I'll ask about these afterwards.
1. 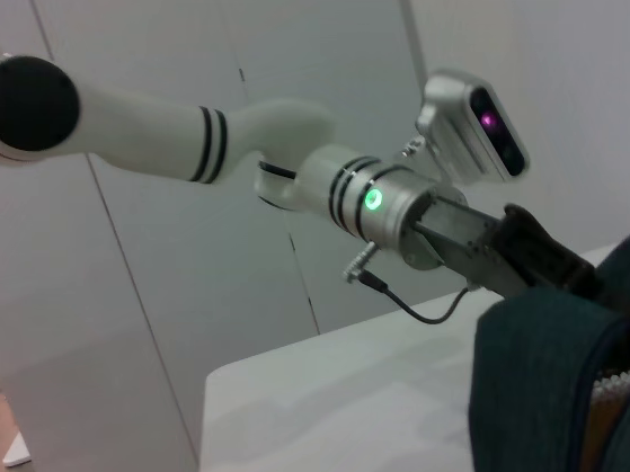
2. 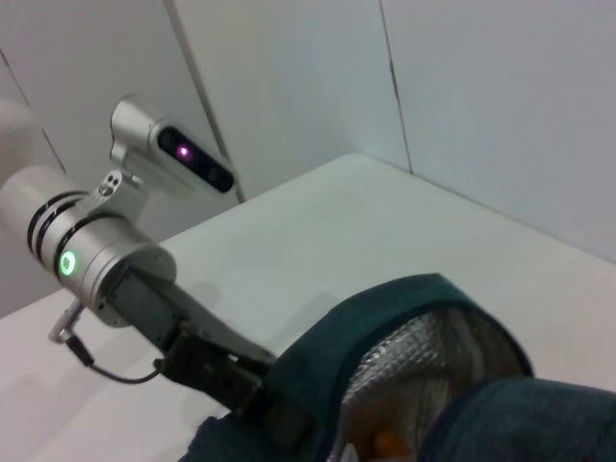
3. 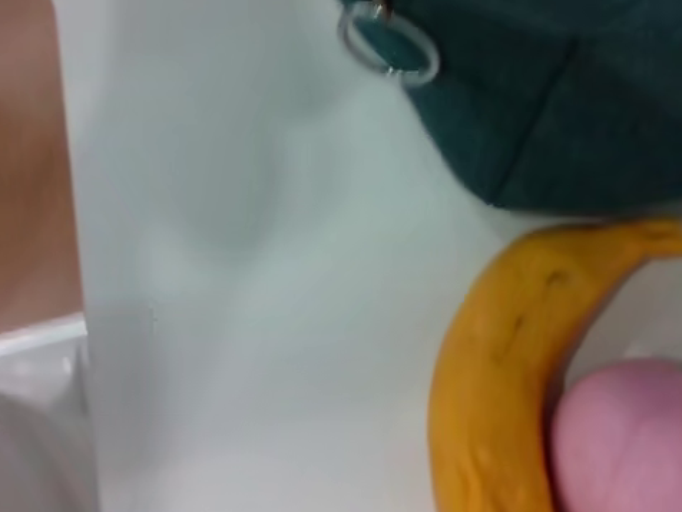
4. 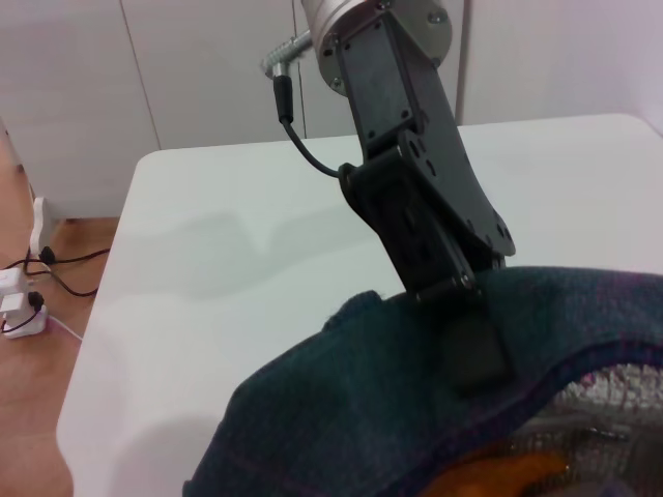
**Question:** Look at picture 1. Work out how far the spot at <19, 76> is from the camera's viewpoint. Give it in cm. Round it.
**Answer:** Approximately 44 centimeters.

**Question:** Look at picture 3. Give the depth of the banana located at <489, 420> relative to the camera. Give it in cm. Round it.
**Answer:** It's 25 centimeters away.

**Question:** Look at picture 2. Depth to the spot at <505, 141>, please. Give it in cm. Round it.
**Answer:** The spot at <505, 141> sits about 56 centimeters away.

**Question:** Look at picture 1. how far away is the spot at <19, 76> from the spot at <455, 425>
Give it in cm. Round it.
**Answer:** The distance is about 40 centimeters.

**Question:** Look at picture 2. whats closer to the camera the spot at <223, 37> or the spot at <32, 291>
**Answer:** I'd say the spot at <223, 37>.

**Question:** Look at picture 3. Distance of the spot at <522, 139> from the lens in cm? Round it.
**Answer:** The spot at <522, 139> sits about 23 centimeters away.

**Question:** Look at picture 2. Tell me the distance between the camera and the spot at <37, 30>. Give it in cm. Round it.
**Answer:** About 125 centimeters from the camera.

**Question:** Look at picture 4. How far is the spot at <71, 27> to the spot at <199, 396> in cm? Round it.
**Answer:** About 126 centimeters, straight-line.

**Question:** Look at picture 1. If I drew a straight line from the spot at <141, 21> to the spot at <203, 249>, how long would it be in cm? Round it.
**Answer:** The distance is about 50 centimeters.

